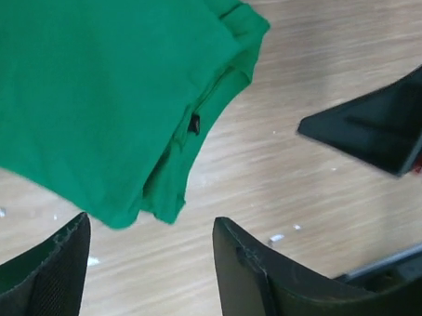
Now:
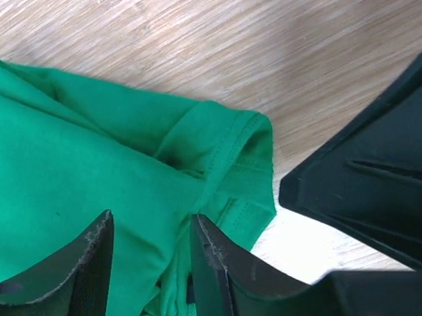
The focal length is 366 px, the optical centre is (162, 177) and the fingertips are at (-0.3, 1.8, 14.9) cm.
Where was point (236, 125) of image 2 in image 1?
[261, 26]
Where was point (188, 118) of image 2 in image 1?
[236, 11]
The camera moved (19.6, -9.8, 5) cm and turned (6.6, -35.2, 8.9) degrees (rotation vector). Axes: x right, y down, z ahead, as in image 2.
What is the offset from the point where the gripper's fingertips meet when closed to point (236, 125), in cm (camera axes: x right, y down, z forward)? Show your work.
In image 1: (261, 26)
Lens distortion: small
Corrected for the turn = (261, 26) rotated by (-6.6, 35.2, -8.9) degrees = (544, -22)
Shift in x = 544 - 236 = 308 px
Pixels from centre = 544 - 162 = 382 px
Depth = (focal length * move right - pixels from centre * move ahead) / shift = (366 * 19.6 - 382 * 5) / 308 = (7173.6 - 1910) / 308 = 5263.6 / 308 = 17.1 cm
Right of the camera = (x - centre x) * depth / focal length = (236 - 162) * 17.1 / 366 = 3.5 cm
Down from the camera = (y - centre y) * depth / focal length = (125 - 177) * 17.1 / 366 = -2.4 cm
Offset = (right, down, depth) - fingertips = (3.5, -2.4, 17.1) - (-0.3, 1.8, 14.9) = (3.8, -4.2, 2.2) cm
If I closed now, would that point be between the fingertips? no
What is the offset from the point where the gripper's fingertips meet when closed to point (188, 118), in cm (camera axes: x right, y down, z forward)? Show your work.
In image 1: (236, 11)
Lens distortion: small
Corrected for the turn = (236, 11) rotated by (-6.6, 35.2, -8.9) degrees = (493, -24)
Shift in x = 493 - 188 = 305 px
Pixels from centre = 493 - 162 = 331 px
Depth = (focal length * move right - pixels from centre * move ahead) / shift = (366 * 19.6 - 331 * 5) / 305 = (7173.6 - 1655) / 305 = 5518.6 / 305 = 18.1 cm
Right of the camera = (x - centre x) * depth / focal length = (188 - 162) * 18.1 / 366 = 1.3 cm
Down from the camera = (y - centre y) * depth / focal length = (118 - 177) * 18.1 / 366 = -2.9 cm
Offset = (right, down, depth) - fingertips = (1.3, -2.9, 18.1) - (-0.3, 1.8, 14.9) = (1.6, -4.7, 3.2) cm
If I closed now, would that point be between the fingertips? no
